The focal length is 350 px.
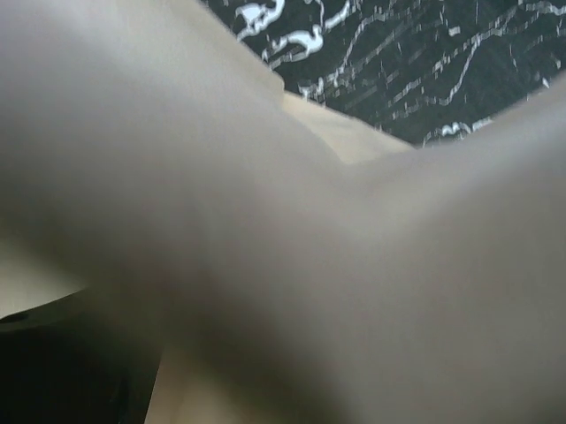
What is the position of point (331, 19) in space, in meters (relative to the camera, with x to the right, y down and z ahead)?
(0.036, -0.149, 0.263)

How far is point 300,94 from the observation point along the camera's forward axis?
0.260m

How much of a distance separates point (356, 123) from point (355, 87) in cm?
2.8

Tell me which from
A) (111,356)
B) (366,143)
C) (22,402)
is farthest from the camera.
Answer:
(366,143)

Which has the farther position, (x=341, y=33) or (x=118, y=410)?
(x=341, y=33)

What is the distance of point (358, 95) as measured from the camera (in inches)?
10.21

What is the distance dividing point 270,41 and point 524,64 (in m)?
0.192

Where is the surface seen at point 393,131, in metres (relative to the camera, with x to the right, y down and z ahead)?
(0.081, -0.062, 0.257)

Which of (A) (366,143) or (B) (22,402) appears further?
(A) (366,143)

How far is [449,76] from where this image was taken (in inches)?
10.17

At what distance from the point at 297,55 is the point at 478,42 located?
5.36 inches

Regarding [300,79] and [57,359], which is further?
[300,79]

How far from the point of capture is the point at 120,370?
90mm

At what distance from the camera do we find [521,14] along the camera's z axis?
25.9 centimetres

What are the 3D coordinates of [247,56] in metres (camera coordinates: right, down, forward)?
(-0.027, -0.118, 0.256)

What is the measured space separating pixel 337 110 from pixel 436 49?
0.290 ft

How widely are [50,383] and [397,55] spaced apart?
28.0 centimetres

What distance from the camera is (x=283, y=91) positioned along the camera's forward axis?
26.0 centimetres

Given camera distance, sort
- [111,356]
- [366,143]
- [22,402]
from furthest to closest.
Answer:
[366,143], [111,356], [22,402]

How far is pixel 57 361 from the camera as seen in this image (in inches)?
2.51

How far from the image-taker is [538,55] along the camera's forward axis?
258 millimetres

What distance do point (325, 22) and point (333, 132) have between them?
88 millimetres

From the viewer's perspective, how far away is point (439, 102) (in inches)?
10.15
